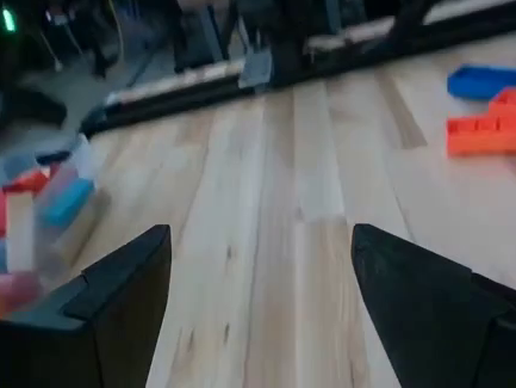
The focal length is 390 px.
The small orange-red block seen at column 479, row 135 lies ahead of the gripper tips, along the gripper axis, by 224 millimeters.
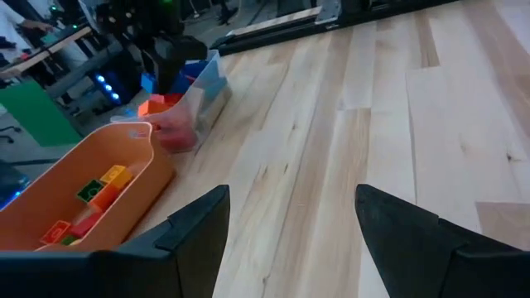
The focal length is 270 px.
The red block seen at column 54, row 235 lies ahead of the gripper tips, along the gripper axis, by 192 millimeters.
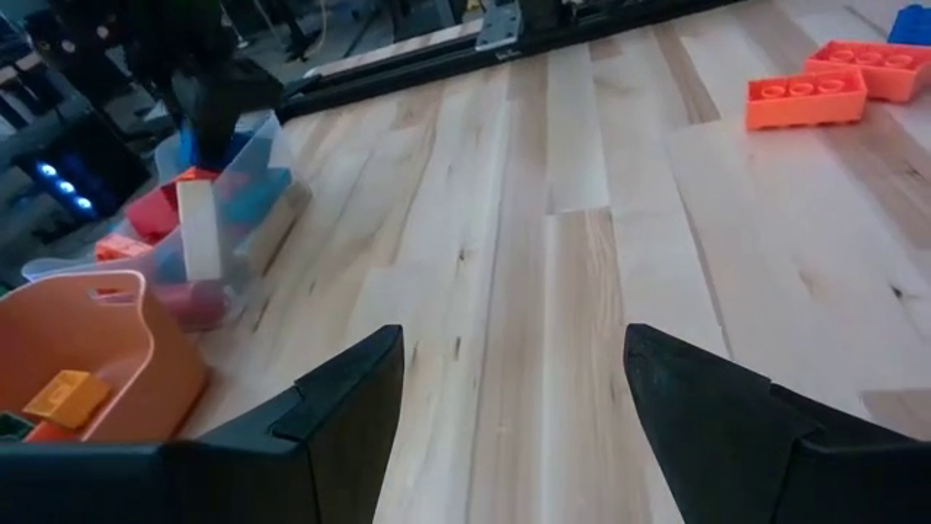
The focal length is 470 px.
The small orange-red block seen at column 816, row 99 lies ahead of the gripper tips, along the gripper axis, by 221 millimeters.
